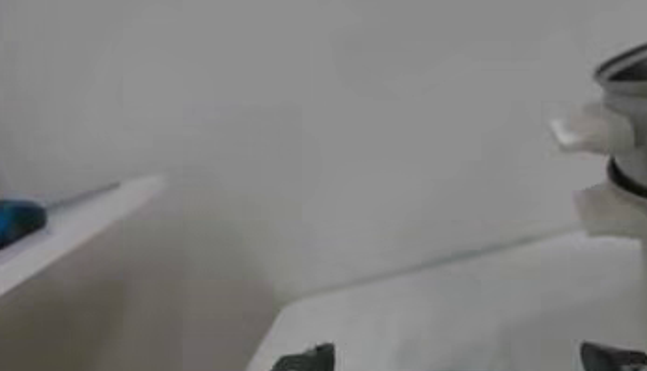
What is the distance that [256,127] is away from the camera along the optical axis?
2.532 feet

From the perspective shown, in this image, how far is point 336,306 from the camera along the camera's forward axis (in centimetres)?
73.6

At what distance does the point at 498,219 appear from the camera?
2.416 feet

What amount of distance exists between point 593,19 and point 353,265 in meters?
0.41

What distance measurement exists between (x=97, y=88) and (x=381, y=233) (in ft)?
1.27

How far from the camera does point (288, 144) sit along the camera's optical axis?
76.9 centimetres

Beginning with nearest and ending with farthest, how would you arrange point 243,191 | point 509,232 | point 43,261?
point 43,261
point 509,232
point 243,191

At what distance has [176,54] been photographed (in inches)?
30.30

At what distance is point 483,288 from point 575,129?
0.991 ft

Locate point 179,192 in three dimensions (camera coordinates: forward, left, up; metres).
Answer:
(0.815, 0.176, -0.010)

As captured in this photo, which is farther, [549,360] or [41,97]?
[41,97]

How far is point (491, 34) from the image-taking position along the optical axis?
0.69 metres

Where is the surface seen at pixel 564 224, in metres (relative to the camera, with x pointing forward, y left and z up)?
(0.721, -0.297, -0.048)

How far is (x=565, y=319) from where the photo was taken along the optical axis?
0.53m

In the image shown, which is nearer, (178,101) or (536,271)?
(536,271)

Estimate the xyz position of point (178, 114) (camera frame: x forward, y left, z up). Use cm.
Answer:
(78.8, 17.2, 8.5)

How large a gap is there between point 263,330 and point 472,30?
0.47m

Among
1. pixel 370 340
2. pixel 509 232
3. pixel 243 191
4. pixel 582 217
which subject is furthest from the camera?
pixel 243 191

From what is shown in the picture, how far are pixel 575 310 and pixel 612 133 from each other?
0.786 ft

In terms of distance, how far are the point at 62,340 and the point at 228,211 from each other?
0.32 m

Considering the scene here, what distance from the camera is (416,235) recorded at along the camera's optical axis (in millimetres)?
764

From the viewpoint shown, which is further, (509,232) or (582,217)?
(509,232)

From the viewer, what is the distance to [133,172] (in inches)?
32.25
